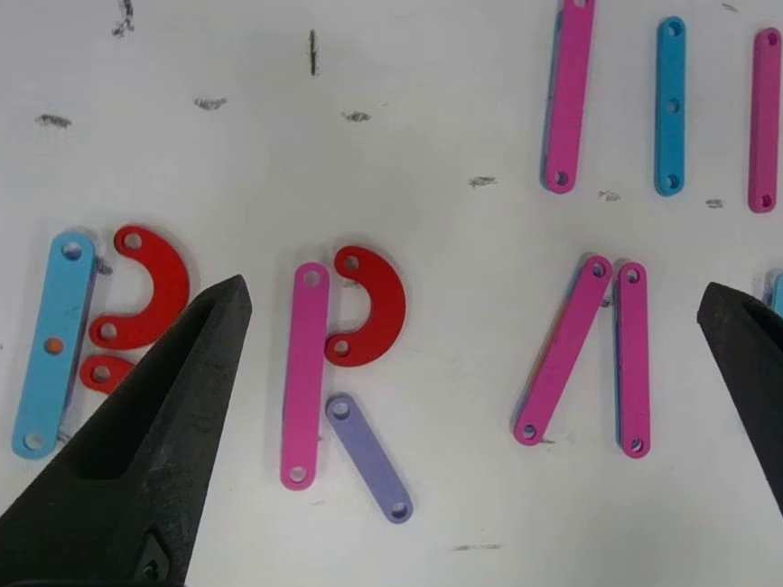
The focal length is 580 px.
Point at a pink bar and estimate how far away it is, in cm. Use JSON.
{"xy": [632, 274], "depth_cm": 38.6}
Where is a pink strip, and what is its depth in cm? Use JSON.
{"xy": [592, 281], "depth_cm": 37.4}
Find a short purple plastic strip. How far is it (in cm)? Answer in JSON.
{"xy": [343, 414], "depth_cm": 34.7}
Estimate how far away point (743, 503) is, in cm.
42.3
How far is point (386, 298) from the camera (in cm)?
34.7
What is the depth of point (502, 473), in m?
0.376
